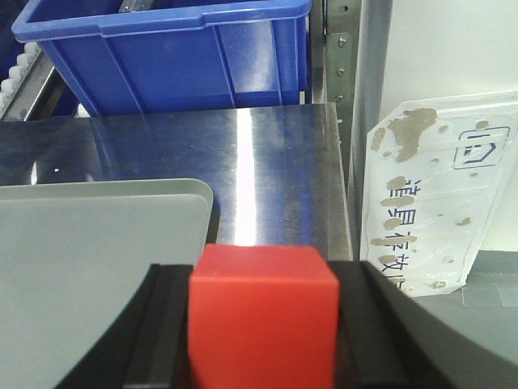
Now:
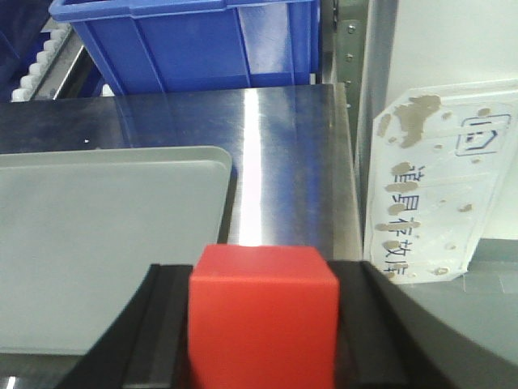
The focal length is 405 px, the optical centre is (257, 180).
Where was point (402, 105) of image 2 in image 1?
[397, 119]
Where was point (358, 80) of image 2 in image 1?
[350, 95]
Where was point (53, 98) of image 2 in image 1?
[24, 119]
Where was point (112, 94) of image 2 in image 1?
[87, 115]
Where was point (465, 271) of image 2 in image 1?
[464, 284]
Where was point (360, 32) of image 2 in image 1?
[352, 46]
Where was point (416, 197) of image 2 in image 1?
[412, 211]
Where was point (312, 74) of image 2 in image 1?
[302, 92]
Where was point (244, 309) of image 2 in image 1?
moved
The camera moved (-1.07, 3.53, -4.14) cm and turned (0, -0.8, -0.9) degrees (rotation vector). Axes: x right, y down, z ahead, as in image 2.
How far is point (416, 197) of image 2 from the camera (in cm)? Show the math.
In image 1: (412, 211)
Lens distortion: small
Without the rotation = (412, 211) rotated by (0, 0.8, 0.9) degrees = (418, 214)
Parallax in y = 214 - 197 = 17 px
Pixels from centre = 214 - 180 = 34 px
Depth = (focal length × move down - pixels from centre × move ahead) / parallax = (405 × 3.53 - 34 × (-4.14)) / 17 = (1429.65 - (-140.76)) / 17 = 1570.41 / 17 = 92.4 cm
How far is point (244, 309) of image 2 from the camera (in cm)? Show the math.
In image 1: it moved, so can't triangulate
Depth ≈ 8.7 cm
